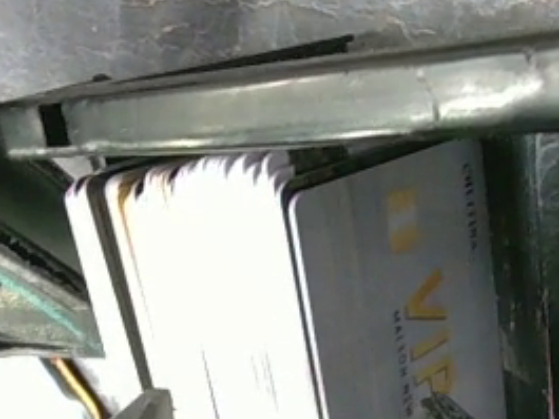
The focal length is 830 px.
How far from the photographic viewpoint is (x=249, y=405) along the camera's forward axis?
0.153 meters

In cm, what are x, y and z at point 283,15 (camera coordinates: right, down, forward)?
(0.1, -4.4, 19.9)

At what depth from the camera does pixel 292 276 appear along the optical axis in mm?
136

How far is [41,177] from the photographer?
0.677ft

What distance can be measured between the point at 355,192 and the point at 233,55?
84 millimetres

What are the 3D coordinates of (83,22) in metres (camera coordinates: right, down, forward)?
(-0.055, -0.052, 0.244)

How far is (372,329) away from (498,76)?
7.1 cm

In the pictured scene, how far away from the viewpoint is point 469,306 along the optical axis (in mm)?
162

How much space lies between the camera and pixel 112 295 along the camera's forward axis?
0.168m

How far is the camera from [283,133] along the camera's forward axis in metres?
0.105

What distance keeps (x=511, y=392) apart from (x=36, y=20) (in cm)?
17.7

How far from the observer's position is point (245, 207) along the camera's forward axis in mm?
139

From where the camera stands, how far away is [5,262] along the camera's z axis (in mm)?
188

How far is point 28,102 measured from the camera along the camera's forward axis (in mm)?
140

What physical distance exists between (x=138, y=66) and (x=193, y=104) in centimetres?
12.6

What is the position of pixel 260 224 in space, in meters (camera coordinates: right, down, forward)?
(-0.003, 0.003, 0.137)

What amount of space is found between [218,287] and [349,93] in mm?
62
